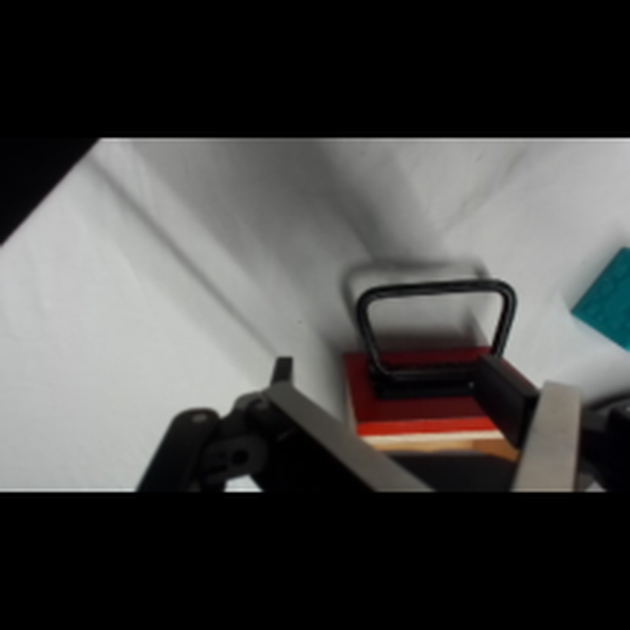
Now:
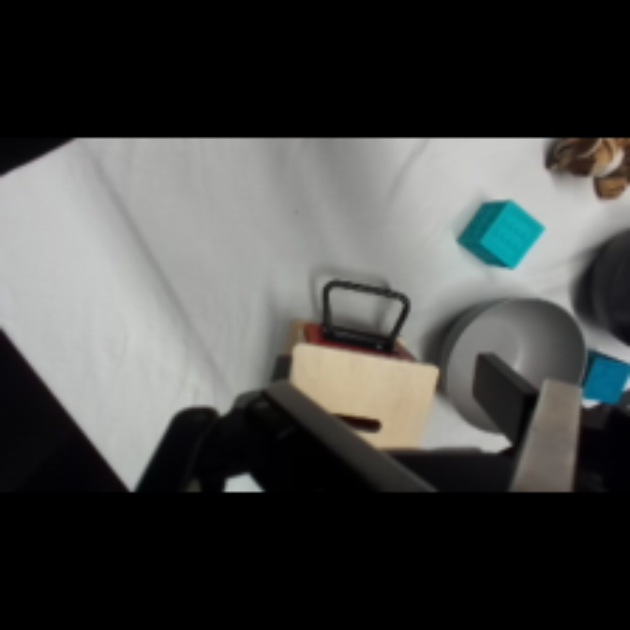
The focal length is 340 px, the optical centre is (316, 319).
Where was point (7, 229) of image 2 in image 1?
out of view
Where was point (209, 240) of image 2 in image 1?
[187, 383]
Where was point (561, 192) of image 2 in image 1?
out of view
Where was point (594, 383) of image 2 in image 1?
out of view
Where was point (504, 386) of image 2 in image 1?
on the gripper
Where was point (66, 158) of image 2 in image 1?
out of view
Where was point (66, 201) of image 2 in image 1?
out of view
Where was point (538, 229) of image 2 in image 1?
out of view
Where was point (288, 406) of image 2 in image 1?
on the gripper
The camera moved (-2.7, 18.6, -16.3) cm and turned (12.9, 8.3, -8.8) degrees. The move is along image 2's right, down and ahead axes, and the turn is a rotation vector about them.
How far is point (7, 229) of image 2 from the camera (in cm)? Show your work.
Same point in image 1: out of view, so can't triangulate
Depth by eye ≈ 38.3 cm
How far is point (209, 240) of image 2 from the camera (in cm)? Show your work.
Same point in image 1: (187, 383)
Lens distortion: small
Without the rotation = (187, 383) rotated by (-12.9, -8.3, 8.8) degrees = (99, 447)
Shift in y = 447 - 240 = 207 px
Pixels from centre = 447 - 319 = 128 px
Depth = (focal length * move down - pixels from centre * move ahead) / shift = (340 * 18.6 - 128 * (-16.3)) / 207 = (6324 - (-2086.4)) / 207 = 8410.4 / 207 = 40.6 cm
